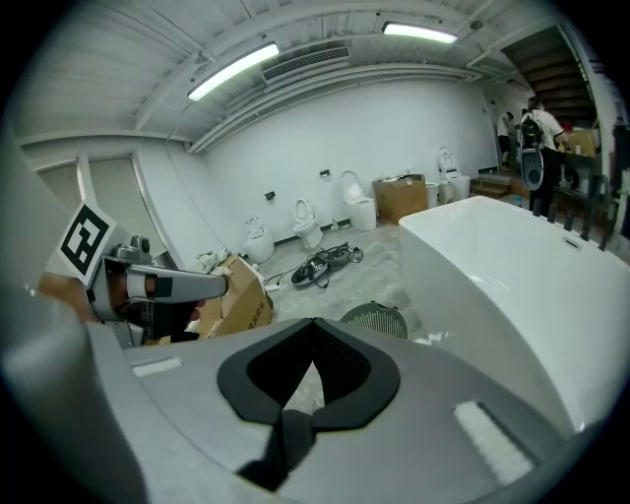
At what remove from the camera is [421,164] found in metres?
2.233

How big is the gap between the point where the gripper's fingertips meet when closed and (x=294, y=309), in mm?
1260

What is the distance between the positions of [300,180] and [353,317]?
7.994ft

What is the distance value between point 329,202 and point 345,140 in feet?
3.705

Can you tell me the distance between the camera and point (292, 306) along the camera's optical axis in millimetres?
1297

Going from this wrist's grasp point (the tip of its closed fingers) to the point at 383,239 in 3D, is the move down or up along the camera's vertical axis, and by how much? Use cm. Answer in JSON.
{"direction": "up", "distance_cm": 14.6}

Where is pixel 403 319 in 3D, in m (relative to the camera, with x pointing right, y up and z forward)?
(0.372, -0.314, 0.554)

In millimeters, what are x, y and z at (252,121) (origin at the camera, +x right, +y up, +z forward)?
(-1132, 2201, 2030)

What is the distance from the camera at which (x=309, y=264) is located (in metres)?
1.582

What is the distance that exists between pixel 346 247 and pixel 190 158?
3.165m

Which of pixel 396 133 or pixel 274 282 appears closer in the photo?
pixel 274 282

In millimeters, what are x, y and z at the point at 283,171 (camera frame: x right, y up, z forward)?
(-593, 1351, 2473)

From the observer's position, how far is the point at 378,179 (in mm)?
2276

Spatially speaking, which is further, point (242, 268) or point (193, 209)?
point (193, 209)

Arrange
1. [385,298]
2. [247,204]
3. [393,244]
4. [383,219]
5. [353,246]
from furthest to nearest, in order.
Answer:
[247,204]
[383,219]
[353,246]
[393,244]
[385,298]

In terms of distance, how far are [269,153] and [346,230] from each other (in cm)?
196.6

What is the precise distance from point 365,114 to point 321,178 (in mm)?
1397

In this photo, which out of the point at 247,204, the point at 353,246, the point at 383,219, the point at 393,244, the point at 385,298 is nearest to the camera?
the point at 385,298

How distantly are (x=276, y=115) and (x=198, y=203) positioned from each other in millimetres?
2044

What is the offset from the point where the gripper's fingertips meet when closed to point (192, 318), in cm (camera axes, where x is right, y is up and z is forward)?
(-14.6, -3.5, 3.4)

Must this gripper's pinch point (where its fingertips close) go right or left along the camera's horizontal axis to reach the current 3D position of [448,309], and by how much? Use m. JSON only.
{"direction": "right", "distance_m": 0.511}

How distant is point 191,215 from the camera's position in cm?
196.2

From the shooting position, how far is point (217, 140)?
7.094ft

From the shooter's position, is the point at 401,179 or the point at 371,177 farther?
the point at 371,177

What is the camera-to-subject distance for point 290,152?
2.328 metres

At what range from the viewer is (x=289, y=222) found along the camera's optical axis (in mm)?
2861

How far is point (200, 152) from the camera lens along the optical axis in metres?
2.216
